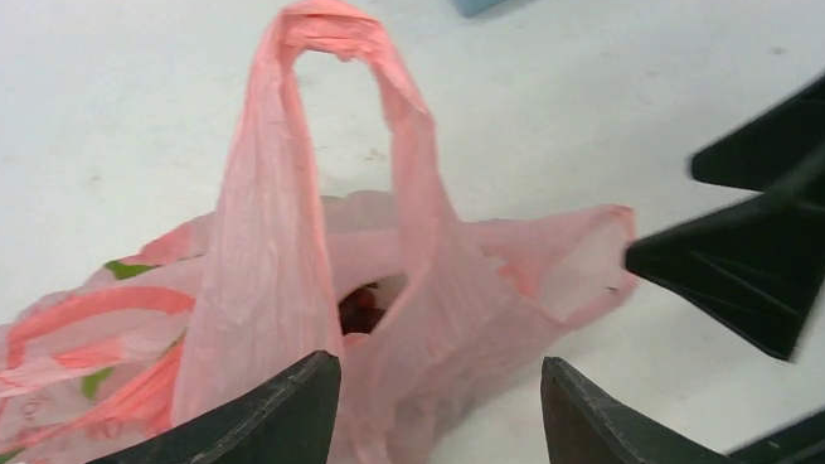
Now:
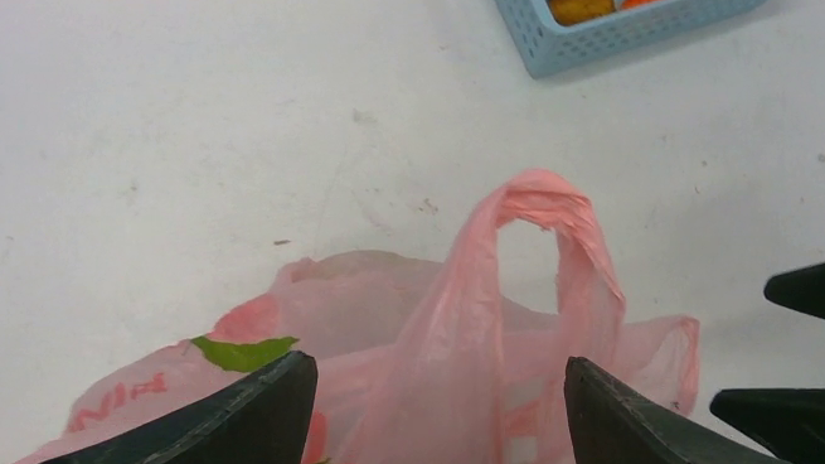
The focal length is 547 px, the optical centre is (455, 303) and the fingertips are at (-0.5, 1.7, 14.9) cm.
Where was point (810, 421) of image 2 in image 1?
[700, 246]
